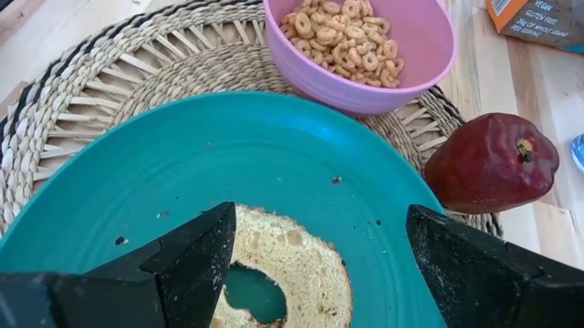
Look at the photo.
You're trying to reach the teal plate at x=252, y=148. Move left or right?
left
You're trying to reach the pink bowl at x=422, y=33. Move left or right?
right
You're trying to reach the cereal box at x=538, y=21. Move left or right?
right
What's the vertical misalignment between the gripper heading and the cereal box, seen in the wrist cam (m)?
up: 0.093m
